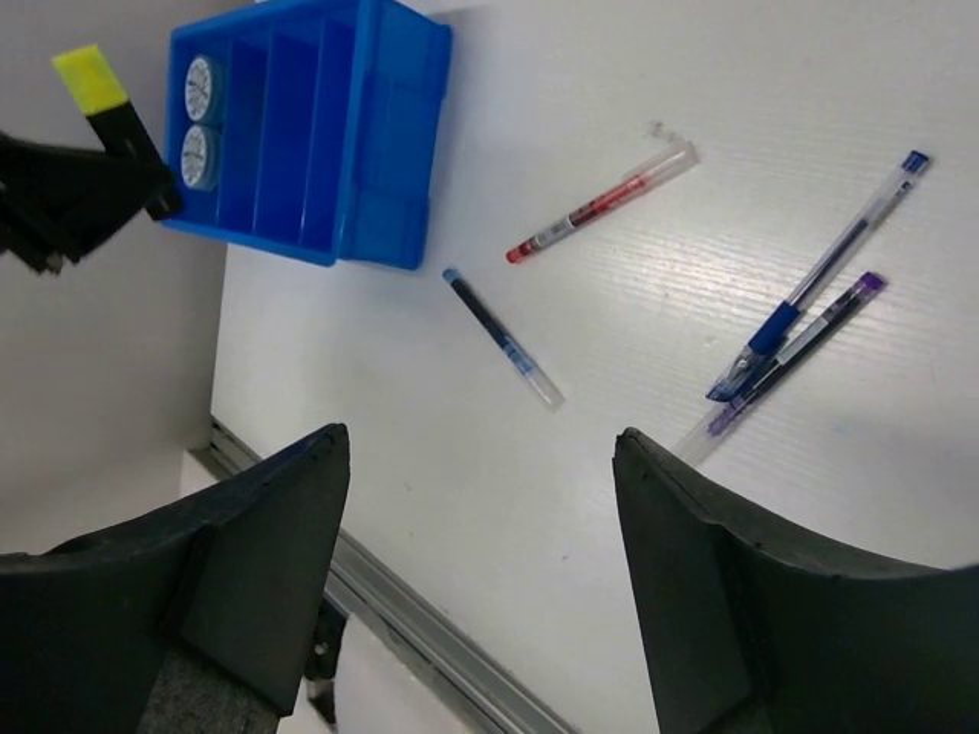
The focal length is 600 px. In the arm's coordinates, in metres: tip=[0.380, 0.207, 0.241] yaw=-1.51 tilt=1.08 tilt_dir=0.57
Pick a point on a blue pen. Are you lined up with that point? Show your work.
Blue pen: at (767, 343)
Going straight down, the gripper lands at: (778, 403)
Offset right in the image ≈ -0.003 m
Offset up in the image ≈ 0.031 m
Image right, in the arm's axes = (cos(yaw), sin(yaw)) = (cos(-1.51), sin(-1.51)) = (0.061, -0.998)
Image up, in the arm's axes = (-sin(yaw), cos(yaw)) = (0.998, 0.061)
Move = offset right * image right + offset up * image up = -0.003 * (0.061, -0.998) + 0.031 * (0.998, 0.061) = (0.031, 0.005) m
Goal = tip + move = (0.380, 0.207) + (0.031, 0.005) = (0.411, 0.212) m
Distance to move = sqrt(0.031^2 + 0.005^2) = 0.031 m
Lined up (within 0.02 m)? 0.031 >= 0.02, so no
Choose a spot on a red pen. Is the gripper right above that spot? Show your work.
Red pen: at (678, 156)
Going straight down, the gripper lands at: (778, 403)
Offset right in the image ≈ -0.053 m
Offset up in the image ≈ 0.139 m
Image right, in the arm's axes = (cos(yaw), sin(yaw)) = (cos(-1.51), sin(-1.51)) = (0.061, -0.998)
Image up, in the arm's axes = (-sin(yaw), cos(yaw)) = (0.998, 0.061)
Move = offset right * image right + offset up * image up = -0.053 * (0.061, -0.998) + 0.139 * (0.998, 0.061) = (0.135, 0.061) m
Goal = tip + move = (0.380, 0.207) + (0.135, 0.061) = (0.515, 0.268) m
Distance to move = sqrt(0.135^2 + 0.061^2) = 0.148 m
Lined up (within 0.02 m)? 0.148 >= 0.02, so no
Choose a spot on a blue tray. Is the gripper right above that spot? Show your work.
Blue tray: at (334, 84)
Going straight down, the gripper lands at: (778, 403)
Offset right in the image ≈ -0.328 m
Offset up in the image ≈ 0.250 m
Image right, in the arm's axes = (cos(yaw), sin(yaw)) = (cos(-1.51), sin(-1.51)) = (0.061, -0.998)
Image up, in the arm's axes = (-sin(yaw), cos(yaw)) = (0.998, 0.061)
Move = offset right * image right + offset up * image up = -0.328 * (0.061, -0.998) + 0.250 * (0.998, 0.061) = (0.229, 0.343) m
Goal = tip + move = (0.380, 0.207) + (0.229, 0.343) = (0.609, 0.550) m
Distance to move = sqrt(0.229^2 + 0.343^2) = 0.412 m
Lined up (within 0.02 m)? 0.412 >= 0.02, so no
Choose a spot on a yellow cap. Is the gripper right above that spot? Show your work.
Yellow cap: at (89, 80)
Going straight down, the gripper lands at: (778, 403)
Offset right in the image ≈ -0.302 m
Offset up in the image ≈ 0.183 m
Image right, in the arm's axes = (cos(yaw), sin(yaw)) = (cos(-1.51), sin(-1.51)) = (0.061, -0.998)
Image up, in the arm's axes = (-sin(yaw), cos(yaw)) = (0.998, 0.061)
Move = offset right * image right + offset up * image up = -0.302 * (0.061, -0.998) + 0.183 * (0.998, 0.061) = (0.164, 0.313) m
Goal = tip + move = (0.380, 0.207) + (0.164, 0.313) = (0.544, 0.520) m
Distance to move = sqrt(0.164^2 + 0.313^2) = 0.353 m
Lined up (within 0.02 m)? 0.353 >= 0.02, so no
